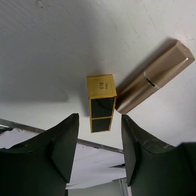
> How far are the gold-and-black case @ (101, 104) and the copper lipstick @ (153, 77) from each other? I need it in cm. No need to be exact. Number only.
5
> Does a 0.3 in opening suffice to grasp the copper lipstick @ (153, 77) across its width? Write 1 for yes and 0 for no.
0
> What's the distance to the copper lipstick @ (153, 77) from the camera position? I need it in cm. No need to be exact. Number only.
12
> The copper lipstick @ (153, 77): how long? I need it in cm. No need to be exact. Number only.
8
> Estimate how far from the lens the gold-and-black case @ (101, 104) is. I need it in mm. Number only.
132
